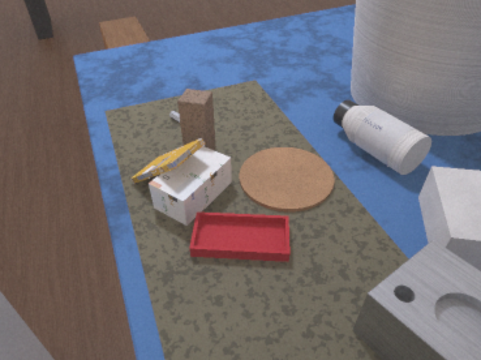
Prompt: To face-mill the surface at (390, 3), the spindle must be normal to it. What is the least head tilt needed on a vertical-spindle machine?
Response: 84°

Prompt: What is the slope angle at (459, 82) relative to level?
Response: 83°

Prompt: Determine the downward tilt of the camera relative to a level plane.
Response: 42°

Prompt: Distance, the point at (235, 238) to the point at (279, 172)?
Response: 9.8 cm

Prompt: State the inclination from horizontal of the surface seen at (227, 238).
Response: 0°

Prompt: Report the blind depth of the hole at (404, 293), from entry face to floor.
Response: 1.1 cm

